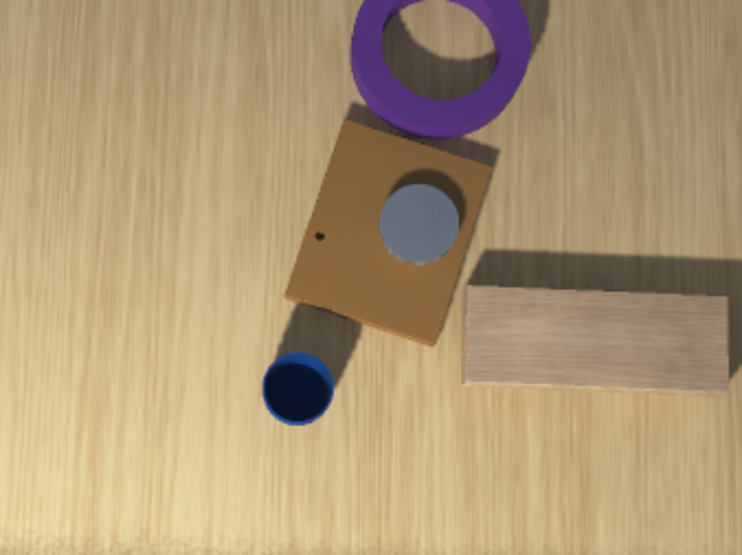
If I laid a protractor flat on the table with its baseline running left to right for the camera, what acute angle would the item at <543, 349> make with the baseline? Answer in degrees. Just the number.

2

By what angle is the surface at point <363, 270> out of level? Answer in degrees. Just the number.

0

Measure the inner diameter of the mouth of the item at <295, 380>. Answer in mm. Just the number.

40

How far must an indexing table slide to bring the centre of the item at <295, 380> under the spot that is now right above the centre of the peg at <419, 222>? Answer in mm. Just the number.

129

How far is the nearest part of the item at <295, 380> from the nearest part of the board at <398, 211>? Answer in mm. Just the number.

34

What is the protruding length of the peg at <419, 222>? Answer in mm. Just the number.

9

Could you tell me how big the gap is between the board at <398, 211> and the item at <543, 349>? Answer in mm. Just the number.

6

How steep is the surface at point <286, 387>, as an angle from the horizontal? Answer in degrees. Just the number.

0

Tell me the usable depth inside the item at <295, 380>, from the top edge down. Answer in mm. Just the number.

31

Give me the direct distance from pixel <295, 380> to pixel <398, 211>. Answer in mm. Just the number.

123

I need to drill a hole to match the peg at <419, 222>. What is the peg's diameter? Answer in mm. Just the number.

49

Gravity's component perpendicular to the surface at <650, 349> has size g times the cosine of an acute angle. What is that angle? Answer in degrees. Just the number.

0

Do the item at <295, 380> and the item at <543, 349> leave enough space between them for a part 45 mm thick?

Yes.

